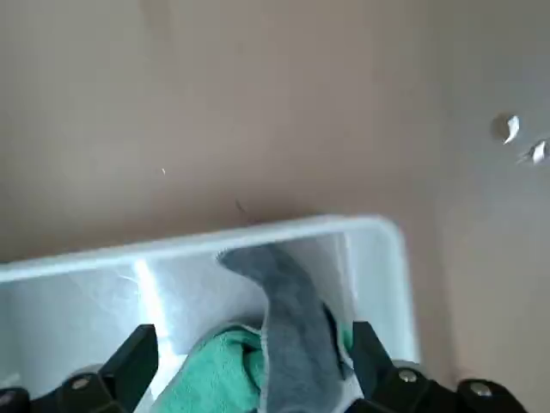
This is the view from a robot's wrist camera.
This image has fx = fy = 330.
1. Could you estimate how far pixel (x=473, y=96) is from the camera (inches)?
Around 9 in.
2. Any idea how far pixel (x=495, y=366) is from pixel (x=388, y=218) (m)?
Around 0.14 m.
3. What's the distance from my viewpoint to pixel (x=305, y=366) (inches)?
Around 8 in.
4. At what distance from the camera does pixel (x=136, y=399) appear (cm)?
Around 12 cm.
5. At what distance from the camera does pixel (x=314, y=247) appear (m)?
Around 0.24 m.
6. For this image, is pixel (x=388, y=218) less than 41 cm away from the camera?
Yes.
